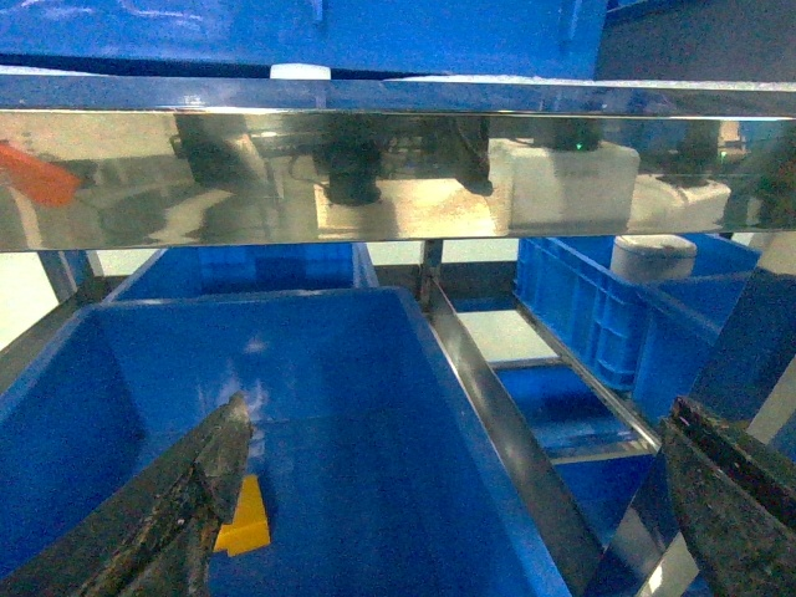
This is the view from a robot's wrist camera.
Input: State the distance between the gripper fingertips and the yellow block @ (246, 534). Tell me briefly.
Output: approx 0.419 metres
